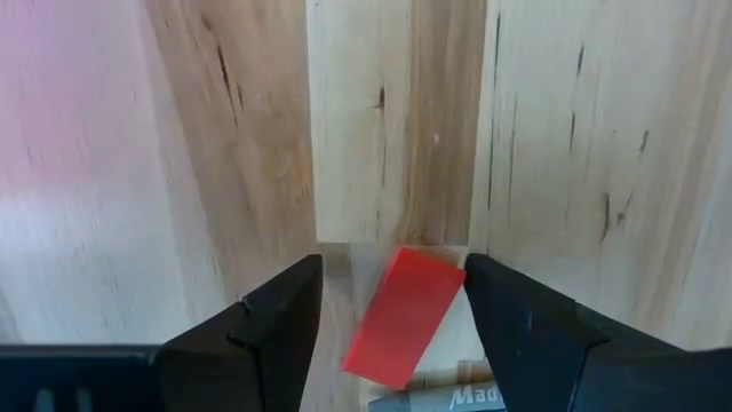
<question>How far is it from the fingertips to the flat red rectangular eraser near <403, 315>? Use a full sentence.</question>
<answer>Measured at the fingertips, my distance to the flat red rectangular eraser near <403, 315> is 0.5 inches.</answer>
